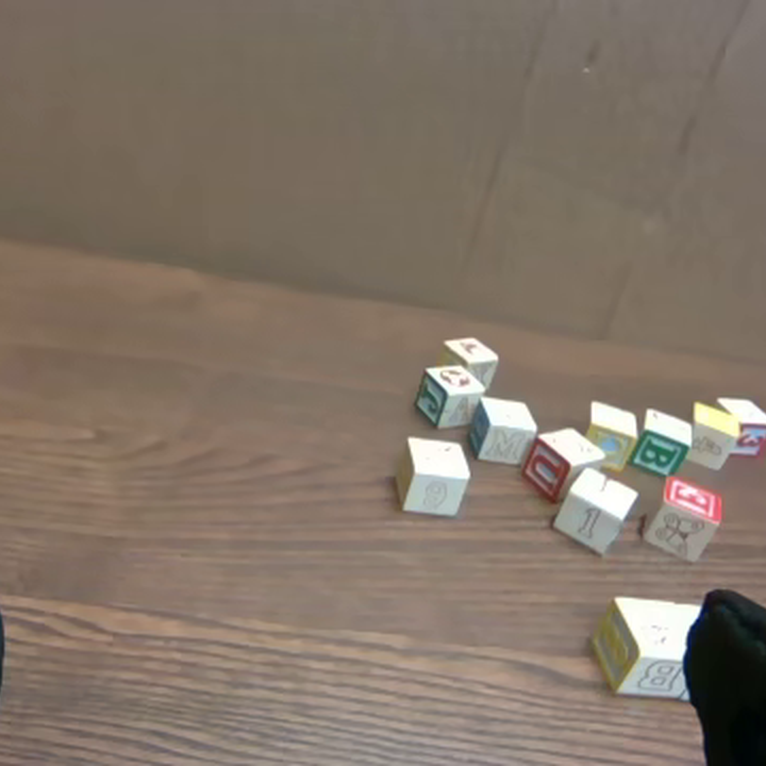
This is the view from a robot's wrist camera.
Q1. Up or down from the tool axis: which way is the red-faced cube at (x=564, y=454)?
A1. The gripper should go down.

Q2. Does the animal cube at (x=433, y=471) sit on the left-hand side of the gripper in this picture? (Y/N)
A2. N

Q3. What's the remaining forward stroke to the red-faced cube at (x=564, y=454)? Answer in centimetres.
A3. Roughly 26.9 cm.

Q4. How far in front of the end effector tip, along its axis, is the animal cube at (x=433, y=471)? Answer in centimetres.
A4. Looks like 23.5 cm.

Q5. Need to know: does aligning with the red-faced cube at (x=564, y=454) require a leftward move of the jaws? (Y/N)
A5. N

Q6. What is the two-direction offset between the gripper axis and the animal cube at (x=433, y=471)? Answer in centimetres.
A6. Shift 5.9 cm to the right and 12.8 cm down.

